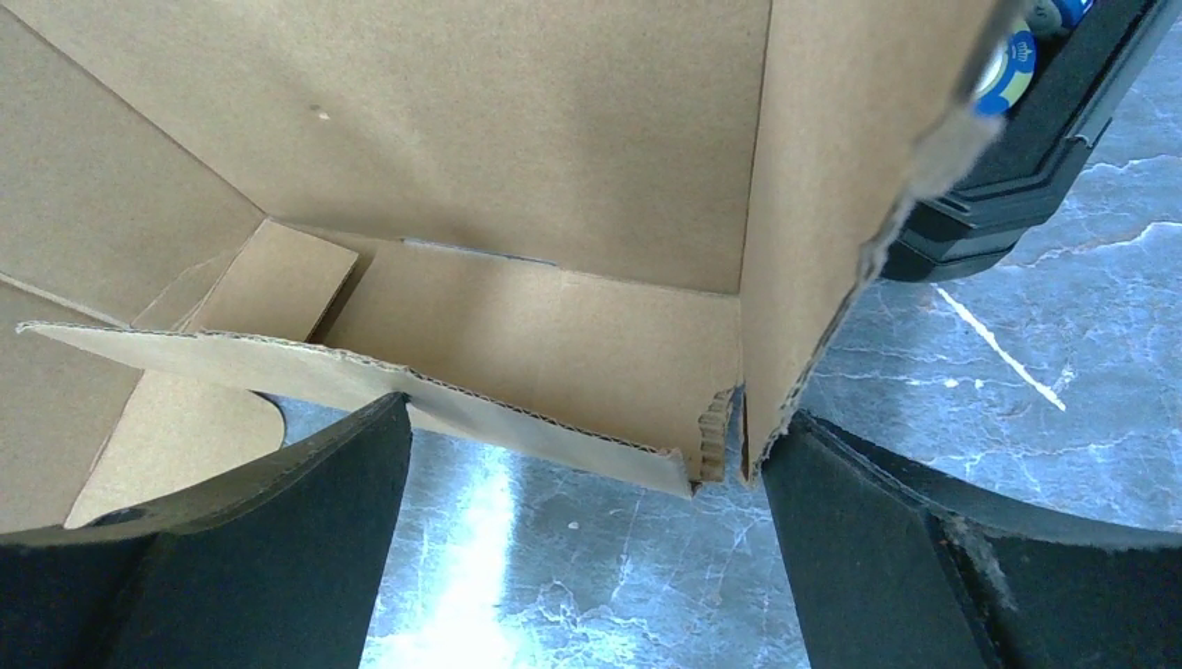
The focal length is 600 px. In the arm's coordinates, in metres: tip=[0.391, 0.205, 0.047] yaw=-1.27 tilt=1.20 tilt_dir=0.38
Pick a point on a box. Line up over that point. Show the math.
Box: pixel (613, 180)
Spot straight below the gripper: (602, 423)
Offset right in the image ~ 0.012 m
Offset up in the image ~ 0.050 m
Image right, in the arm's axes = (cos(yaw), sin(yaw)) = (cos(-1.27), sin(-1.27)) = (0.296, -0.955)
Image up, in the arm's axes = (-sin(yaw), cos(yaw)) = (0.955, 0.296)
Move = offset right * image right + offset up * image up = 0.012 * (0.296, -0.955) + 0.050 * (0.955, 0.296) = (0.051, 0.003) m
New position = tip + move = (0.391, 0.205) + (0.051, 0.003) = (0.442, 0.208) m
Length of the move = sqrt(0.051**2 + 0.003**2) = 0.051 m
Lined up already (within 0.02 m)? 0.051 >= 0.02, so no
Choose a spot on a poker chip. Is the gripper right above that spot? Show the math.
Poker chip: pixel (995, 96)
Spot straight below the gripper: (602, 423)
Offset right in the image ~ 0.098 m
Offset up in the image ~ 0.063 m
Image right, in the arm's axes = (cos(yaw), sin(yaw)) = (cos(-1.27), sin(-1.27)) = (0.296, -0.955)
Image up, in the arm's axes = (-sin(yaw), cos(yaw)) = (0.955, 0.296)
Move = offset right * image right + offset up * image up = 0.098 * (0.296, -0.955) + 0.063 * (0.955, 0.296) = (0.089, -0.075) m
New position = tip + move = (0.391, 0.205) + (0.089, -0.075) = (0.480, 0.130) m
Length of the move = sqrt(0.089**2 + (-0.075)**2) = 0.116 m
Lined up (within 0.02 m)? 0.116 >= 0.02, so no
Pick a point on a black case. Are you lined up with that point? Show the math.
Black case: pixel (966, 226)
Spot straight below the gripper: (602, 423)
Offset right in the image ~ 0.086 m
Offset up in the image ~ 0.031 m
Image right, in the arm's axes = (cos(yaw), sin(yaw)) = (cos(-1.27), sin(-1.27)) = (0.296, -0.955)
Image up, in the arm's axes = (-sin(yaw), cos(yaw)) = (0.955, 0.296)
Move = offset right * image right + offset up * image up = 0.086 * (0.296, -0.955) + 0.031 * (0.955, 0.296) = (0.055, -0.073) m
New position = tip + move = (0.391, 0.205) + (0.055, -0.073) = (0.446, 0.132) m
Length of the move = sqrt(0.055**2 + (-0.073)**2) = 0.091 m
Lined up (within 0.02 m)? 0.091 >= 0.02, so no
